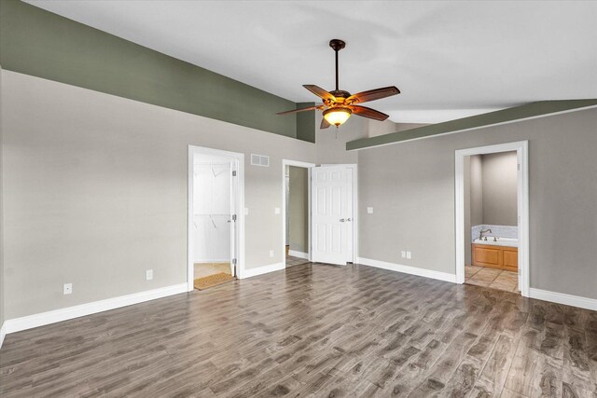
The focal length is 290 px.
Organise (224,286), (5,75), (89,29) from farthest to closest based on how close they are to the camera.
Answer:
1. (224,286)
2. (89,29)
3. (5,75)

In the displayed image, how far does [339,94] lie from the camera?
2861mm

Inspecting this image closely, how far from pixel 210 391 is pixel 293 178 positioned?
5.48m

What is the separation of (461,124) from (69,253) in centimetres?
576

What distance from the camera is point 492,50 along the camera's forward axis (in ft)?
9.29

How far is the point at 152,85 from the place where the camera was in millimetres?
4152

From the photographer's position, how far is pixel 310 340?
285cm

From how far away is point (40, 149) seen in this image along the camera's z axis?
3182 millimetres

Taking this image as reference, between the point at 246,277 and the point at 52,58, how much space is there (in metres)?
4.04

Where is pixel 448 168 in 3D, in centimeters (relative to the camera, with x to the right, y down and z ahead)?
(256, -53, 493)

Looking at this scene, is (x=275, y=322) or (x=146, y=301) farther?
(x=146, y=301)

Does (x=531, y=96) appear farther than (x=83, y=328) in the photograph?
Yes

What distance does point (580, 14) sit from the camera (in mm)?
2111

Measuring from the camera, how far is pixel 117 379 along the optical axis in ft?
7.37

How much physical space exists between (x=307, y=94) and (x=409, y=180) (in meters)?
2.55

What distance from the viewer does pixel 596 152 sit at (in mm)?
3576

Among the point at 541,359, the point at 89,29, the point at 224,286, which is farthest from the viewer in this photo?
the point at 224,286

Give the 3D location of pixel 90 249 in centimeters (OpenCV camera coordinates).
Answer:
(-252, 61, 350)

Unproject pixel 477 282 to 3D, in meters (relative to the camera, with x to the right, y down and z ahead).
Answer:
(2.99, 1.40, 4.82)

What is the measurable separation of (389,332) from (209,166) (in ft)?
16.3

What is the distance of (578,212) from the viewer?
3.70 m

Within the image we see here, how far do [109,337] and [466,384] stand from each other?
3.28 meters

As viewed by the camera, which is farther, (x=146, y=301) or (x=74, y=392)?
(x=146, y=301)
